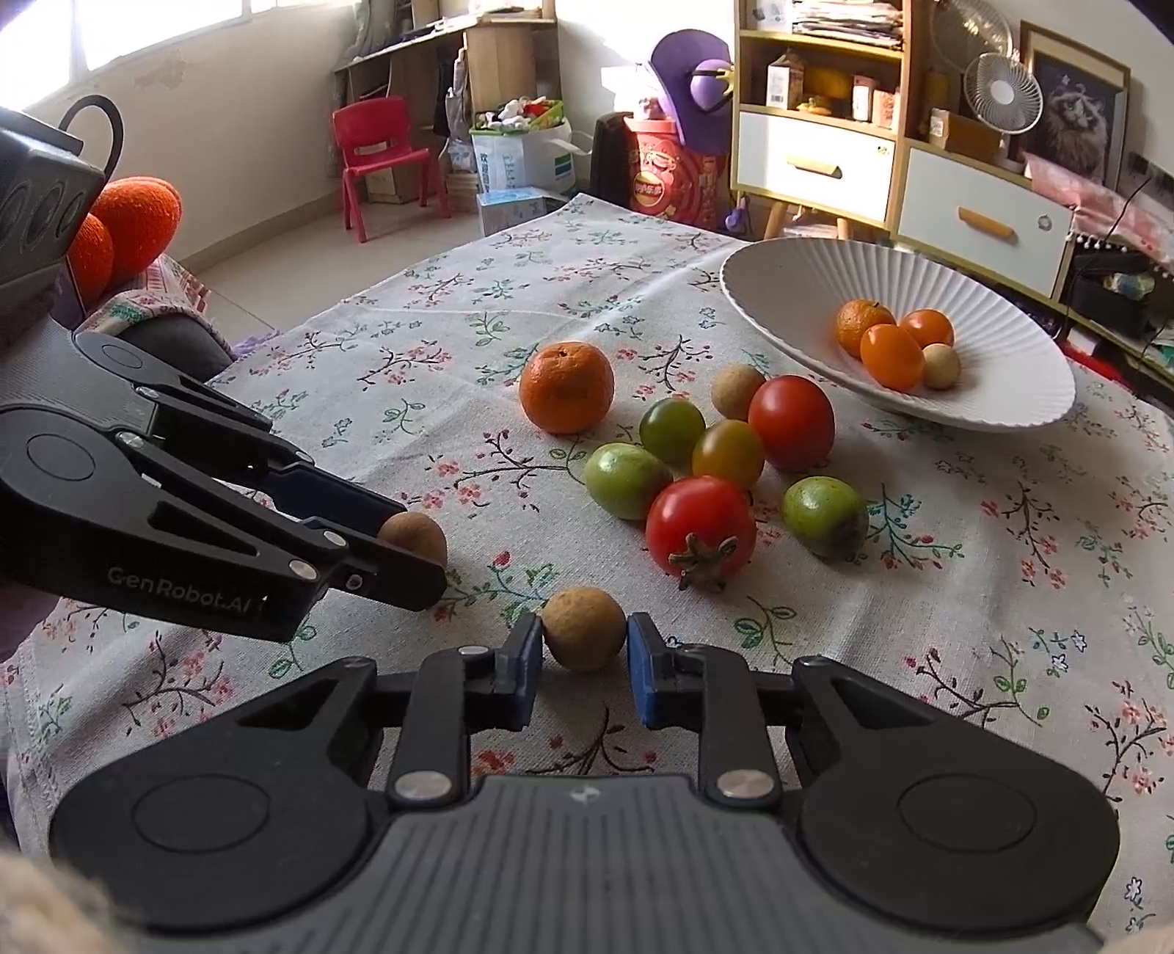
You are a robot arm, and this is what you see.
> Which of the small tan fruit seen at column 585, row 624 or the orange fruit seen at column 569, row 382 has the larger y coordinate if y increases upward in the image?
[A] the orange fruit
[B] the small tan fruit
A
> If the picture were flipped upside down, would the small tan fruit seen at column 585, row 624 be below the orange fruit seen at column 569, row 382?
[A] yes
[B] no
B
